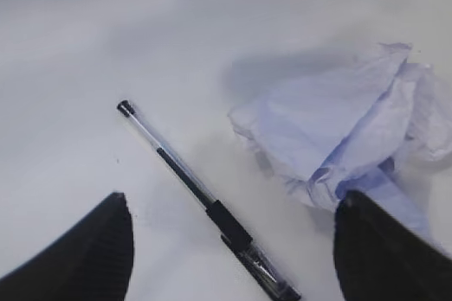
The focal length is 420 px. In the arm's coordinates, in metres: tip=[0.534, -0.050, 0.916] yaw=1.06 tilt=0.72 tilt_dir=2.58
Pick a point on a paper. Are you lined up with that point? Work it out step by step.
Paper: pixel (327, 130)
Going straight down, the gripper lands at: (218, 223)
Gap right in the image ≈ 0.054 m
Gap up in the image ≈ 0.044 m
Image right, in the arm's axes = (cos(yaw), sin(yaw)) = (cos(1.06), sin(1.06)) = (0.489, 0.872)
Image up, in the arm's axes = (-sin(yaw), cos(yaw)) = (-0.872, 0.489)
Move = gap right × image right + gap up × image up = 0.054 × (0.489, 0.872) + 0.044 × (-0.872, 0.489) = (-0.012, 0.069) m
New position = tip + move = (0.534, -0.050) + (-0.012, 0.069) = (0.522, 0.019) m
Distance to move = √((-0.012)² + 0.069²) = 0.070 m
Lined up (within 0.02 m)? 0.070 ≥ 0.02, so no
